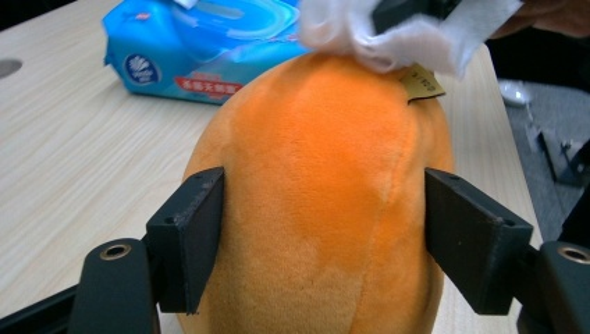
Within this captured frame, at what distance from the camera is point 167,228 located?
2.49 inches

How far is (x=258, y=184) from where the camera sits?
0.272 ft

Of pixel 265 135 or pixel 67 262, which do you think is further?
pixel 67 262

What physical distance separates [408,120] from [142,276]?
7.6 centimetres

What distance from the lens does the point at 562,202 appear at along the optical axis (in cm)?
102.6

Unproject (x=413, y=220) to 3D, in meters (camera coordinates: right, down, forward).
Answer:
(0.033, 0.015, 0.082)

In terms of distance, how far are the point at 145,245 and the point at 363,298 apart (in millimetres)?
52

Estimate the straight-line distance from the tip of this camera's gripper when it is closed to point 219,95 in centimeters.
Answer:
17.9

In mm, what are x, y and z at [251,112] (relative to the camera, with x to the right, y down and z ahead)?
(-13, -17, 92)

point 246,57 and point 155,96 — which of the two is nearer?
point 246,57

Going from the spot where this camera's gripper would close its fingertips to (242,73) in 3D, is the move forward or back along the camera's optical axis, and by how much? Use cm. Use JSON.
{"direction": "forward", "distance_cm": 13.2}

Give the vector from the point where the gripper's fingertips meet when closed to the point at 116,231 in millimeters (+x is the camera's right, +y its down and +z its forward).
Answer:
(-117, 45, 80)

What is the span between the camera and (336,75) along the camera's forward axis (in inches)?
3.56

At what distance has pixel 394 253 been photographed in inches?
3.05

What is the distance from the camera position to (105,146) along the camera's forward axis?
0.241m

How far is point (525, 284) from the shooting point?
0.203 feet

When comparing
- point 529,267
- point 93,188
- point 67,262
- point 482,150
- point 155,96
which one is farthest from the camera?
point 155,96

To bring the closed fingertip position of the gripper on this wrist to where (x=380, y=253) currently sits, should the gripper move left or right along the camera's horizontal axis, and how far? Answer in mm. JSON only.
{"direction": "right", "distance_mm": 17}

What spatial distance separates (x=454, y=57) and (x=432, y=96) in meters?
0.020

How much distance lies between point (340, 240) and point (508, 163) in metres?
0.222

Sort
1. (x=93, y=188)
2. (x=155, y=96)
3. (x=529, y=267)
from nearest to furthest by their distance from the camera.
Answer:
(x=529, y=267)
(x=93, y=188)
(x=155, y=96)

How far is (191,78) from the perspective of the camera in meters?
0.255

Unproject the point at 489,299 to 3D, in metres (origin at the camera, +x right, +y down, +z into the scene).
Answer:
(0.043, 0.030, 0.067)

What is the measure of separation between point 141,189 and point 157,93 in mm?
109

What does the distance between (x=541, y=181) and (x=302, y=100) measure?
4.408 ft

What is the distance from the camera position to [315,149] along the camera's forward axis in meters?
0.081
